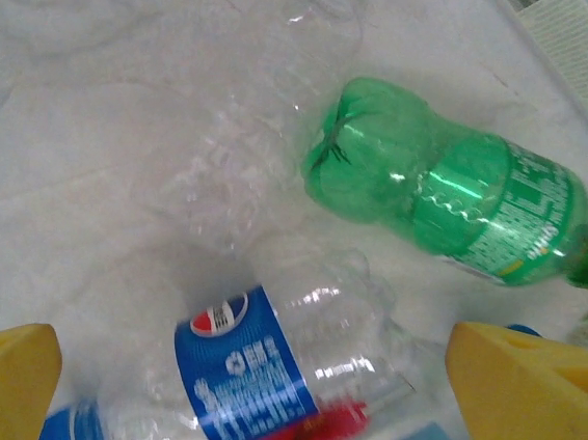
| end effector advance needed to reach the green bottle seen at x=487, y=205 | 7.1 centimetres |
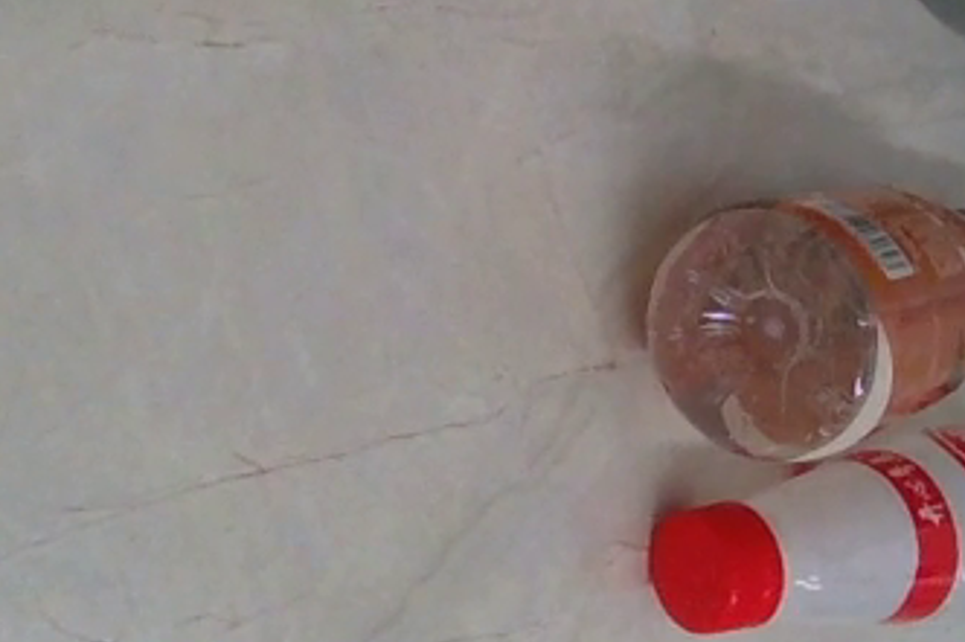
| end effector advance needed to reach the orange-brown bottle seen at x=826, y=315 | 13.4 centimetres |
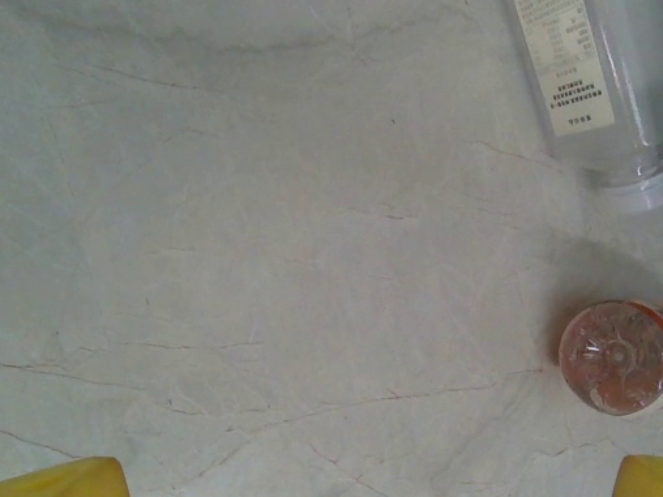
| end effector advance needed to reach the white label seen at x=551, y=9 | 19.0 centimetres |
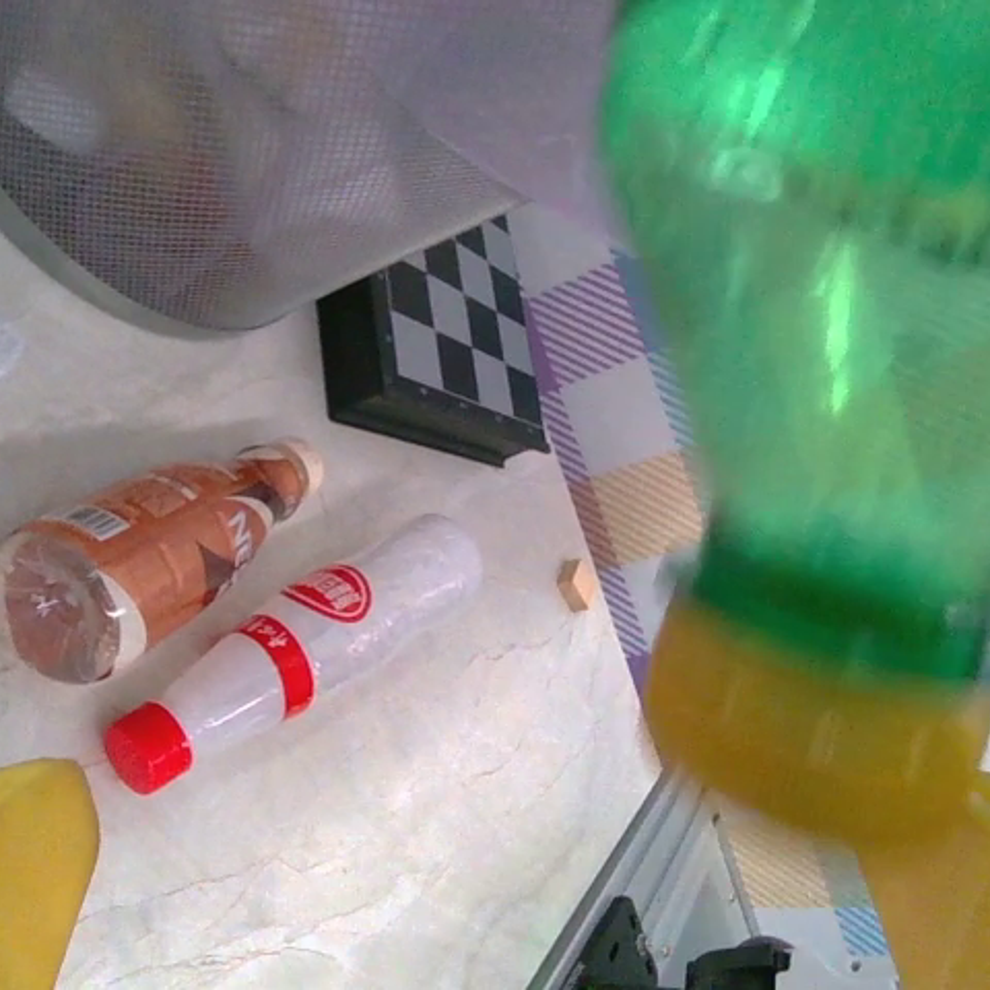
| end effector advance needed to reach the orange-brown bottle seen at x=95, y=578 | 14.6 centimetres |
